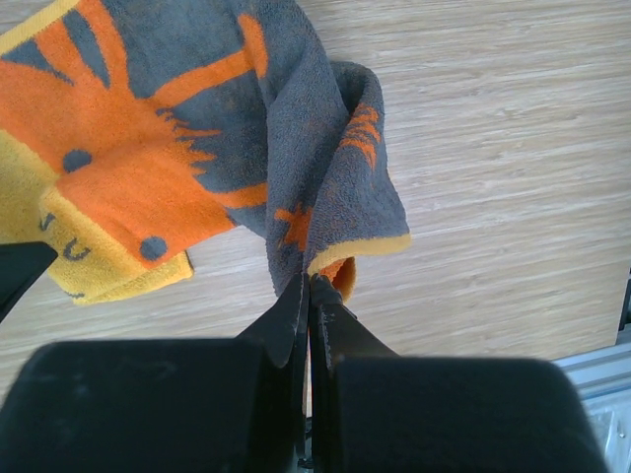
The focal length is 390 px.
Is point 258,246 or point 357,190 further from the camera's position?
point 258,246

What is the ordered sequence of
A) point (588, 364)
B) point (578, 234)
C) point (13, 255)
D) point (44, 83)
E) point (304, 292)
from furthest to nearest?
point (588, 364)
point (578, 234)
point (44, 83)
point (13, 255)
point (304, 292)

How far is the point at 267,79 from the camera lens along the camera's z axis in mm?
244

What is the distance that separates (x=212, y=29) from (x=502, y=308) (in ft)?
1.104

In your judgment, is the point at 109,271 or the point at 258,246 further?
the point at 258,246

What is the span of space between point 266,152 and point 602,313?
0.373 metres

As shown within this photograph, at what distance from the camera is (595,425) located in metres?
0.437

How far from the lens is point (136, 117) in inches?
9.99

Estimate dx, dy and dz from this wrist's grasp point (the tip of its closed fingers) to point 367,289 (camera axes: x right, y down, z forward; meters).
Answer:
(0.046, 0.027, 0.181)

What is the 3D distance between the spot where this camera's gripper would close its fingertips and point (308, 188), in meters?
0.072

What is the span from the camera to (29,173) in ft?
0.832

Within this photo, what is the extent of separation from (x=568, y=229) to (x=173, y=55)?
1.160ft

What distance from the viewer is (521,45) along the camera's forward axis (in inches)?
11.24

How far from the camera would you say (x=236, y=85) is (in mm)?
255

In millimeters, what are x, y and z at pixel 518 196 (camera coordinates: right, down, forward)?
(171, -34, 327)

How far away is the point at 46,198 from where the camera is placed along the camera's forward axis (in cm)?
24.9

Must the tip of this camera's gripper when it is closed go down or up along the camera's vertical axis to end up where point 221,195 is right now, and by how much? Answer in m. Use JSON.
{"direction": "up", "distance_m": 0.045}

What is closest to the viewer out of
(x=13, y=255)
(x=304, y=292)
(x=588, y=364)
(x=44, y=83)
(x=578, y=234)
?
(x=304, y=292)

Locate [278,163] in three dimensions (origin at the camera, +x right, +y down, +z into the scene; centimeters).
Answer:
(-2.1, -4.0, 21.3)

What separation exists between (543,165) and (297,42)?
0.748 ft

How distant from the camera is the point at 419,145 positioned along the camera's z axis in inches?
11.68

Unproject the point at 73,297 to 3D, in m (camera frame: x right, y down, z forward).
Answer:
(-0.170, 0.042, 0.266)

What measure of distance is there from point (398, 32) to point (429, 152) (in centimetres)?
8.9

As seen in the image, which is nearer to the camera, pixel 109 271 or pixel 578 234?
pixel 109 271

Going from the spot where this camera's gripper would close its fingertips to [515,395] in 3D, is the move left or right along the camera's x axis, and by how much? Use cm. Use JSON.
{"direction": "right", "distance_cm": 1.9}

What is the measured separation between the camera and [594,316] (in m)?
0.387

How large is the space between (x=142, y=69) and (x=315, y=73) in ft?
0.372
